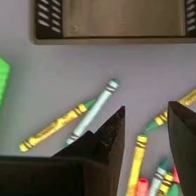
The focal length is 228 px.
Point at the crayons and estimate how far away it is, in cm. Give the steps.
Location: (55, 126)
Endpoints: (20, 149), (95, 99)
Apparent size = sqrt((95 - 20)^2 + (149 - 99)^2) = 90 px
Real size ≈ 9.2 cm
Depth = focal length * real size / apparent size = 228 * 9.2 / 90 = 23.3 cm
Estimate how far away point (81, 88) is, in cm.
23.9
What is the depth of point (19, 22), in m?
0.242
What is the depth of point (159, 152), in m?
0.236
